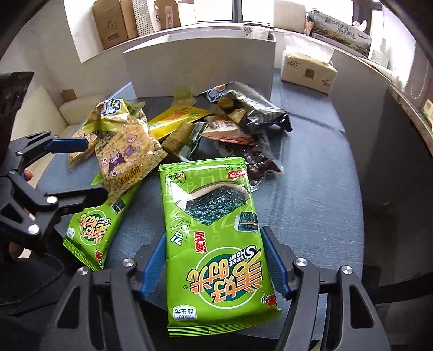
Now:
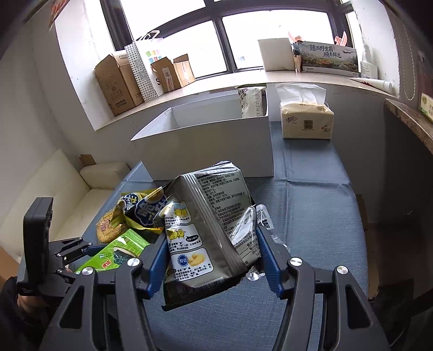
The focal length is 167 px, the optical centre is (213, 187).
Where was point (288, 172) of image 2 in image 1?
[285, 104]
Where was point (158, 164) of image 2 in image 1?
[147, 79]
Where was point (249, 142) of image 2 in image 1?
[251, 62]
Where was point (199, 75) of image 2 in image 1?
[201, 19]
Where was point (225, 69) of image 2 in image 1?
[230, 17]
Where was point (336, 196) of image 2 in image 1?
[332, 137]
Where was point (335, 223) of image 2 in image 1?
[331, 158]
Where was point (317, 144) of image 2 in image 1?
[314, 93]
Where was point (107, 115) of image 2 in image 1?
[96, 48]
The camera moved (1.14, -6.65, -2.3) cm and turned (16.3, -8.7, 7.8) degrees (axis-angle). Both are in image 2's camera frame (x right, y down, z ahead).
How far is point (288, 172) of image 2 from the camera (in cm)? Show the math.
Match in image 1: (285, 104)
Lens distortion: too large to triangulate
Depth ≈ 29.6 cm
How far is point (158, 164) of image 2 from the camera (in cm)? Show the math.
Match in image 1: (147, 79)
Lens distortion: too large to triangulate
Depth ≈ 35.6 cm
